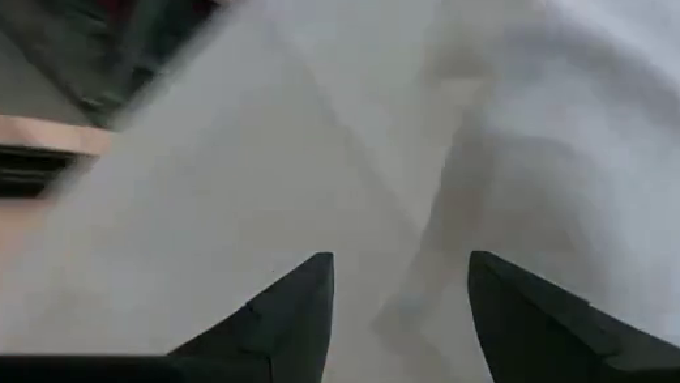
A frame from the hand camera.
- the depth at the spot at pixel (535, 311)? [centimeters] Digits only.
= 7
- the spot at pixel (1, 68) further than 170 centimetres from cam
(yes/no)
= yes
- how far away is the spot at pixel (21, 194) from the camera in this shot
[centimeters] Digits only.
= 44
